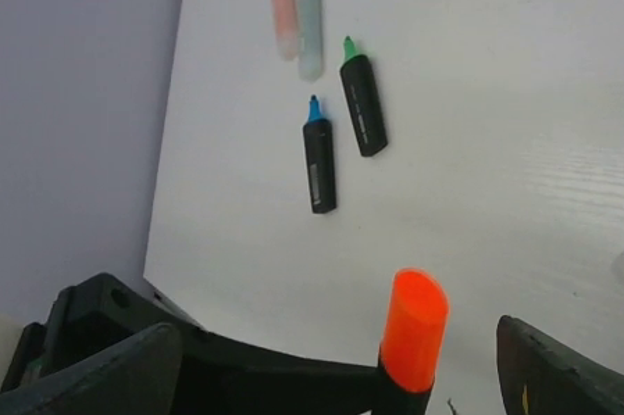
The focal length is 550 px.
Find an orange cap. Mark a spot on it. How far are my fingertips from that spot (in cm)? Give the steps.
Where the fingertips would meet: pixel (336, 333), depth ≈ 14.9 cm
Orange cap: pixel (419, 303), depth ≈ 17.2 cm
Forward = object depth − fingertip depth = 17.2 − 14.9 = 2.3 cm
Right of the fingertips ≈ 2.5 cm
Down from the fingertips ≈ -0.6 cm
Distance = √(forward² + right² + down²) = √(2.3² + 2.5² + (-0.6)²) = 3.4 cm
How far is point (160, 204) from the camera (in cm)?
69.8
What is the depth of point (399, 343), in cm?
17.5
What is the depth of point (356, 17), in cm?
41.7
